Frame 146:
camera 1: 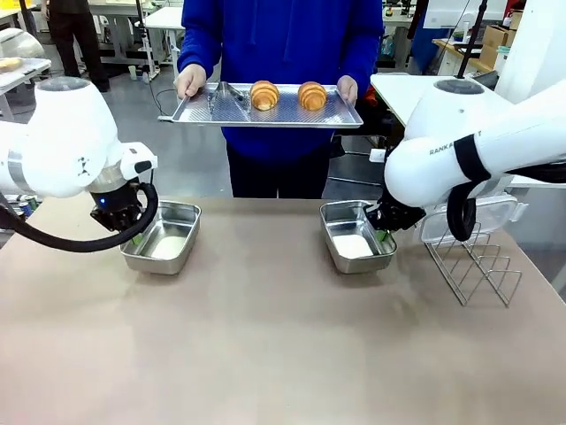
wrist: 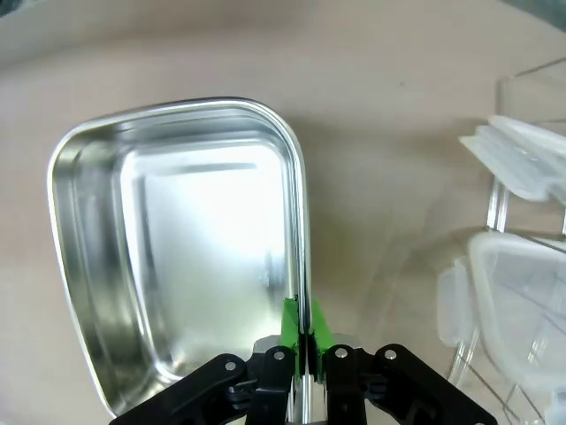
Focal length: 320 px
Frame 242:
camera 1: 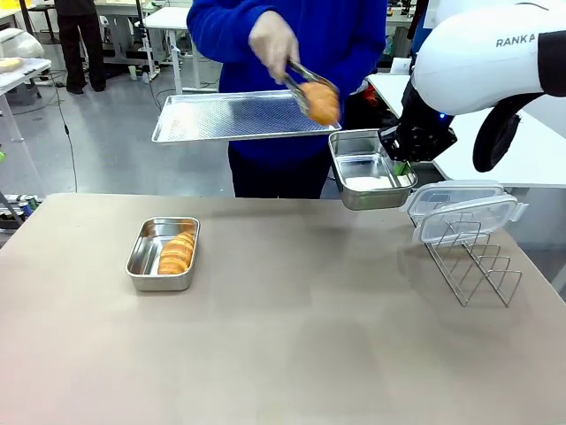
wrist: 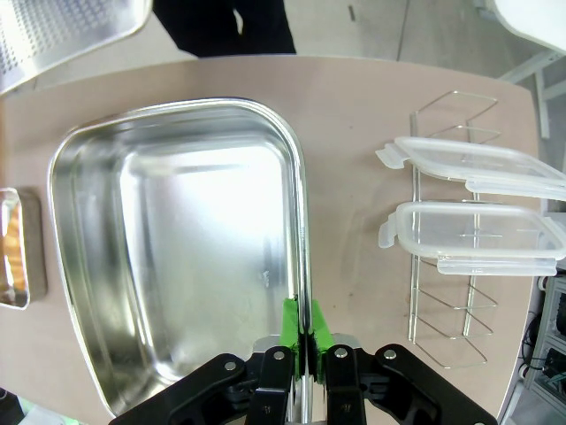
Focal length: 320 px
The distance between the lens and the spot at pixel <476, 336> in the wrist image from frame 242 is three hundred eighty-five millimetres.
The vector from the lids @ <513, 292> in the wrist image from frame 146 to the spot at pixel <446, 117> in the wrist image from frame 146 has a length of one hundred fifty-two millimetres.
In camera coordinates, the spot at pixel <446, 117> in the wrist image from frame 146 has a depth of one hundred ninety-five millimetres.
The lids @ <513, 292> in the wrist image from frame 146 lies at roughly two hundred eleven millimetres from the camera.
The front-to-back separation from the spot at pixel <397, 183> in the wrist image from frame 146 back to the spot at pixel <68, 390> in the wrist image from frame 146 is sixty-two millimetres.
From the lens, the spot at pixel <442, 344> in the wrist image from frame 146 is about two hundred twenty-three millimetres away.
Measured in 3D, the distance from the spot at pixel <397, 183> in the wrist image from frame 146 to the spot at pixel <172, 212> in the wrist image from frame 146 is one hundred forty-seven millimetres.
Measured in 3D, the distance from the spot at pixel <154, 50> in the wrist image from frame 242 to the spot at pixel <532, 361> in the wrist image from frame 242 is two thousand three hundred thirty-four millimetres.
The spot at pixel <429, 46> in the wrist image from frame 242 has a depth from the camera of one thousand two hundred four millimetres.
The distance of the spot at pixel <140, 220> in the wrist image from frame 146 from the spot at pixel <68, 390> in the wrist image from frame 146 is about two hundred fifty-six millimetres.
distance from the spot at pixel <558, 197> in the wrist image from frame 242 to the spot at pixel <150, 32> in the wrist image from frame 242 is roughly one thousand six hundred seventy millimetres
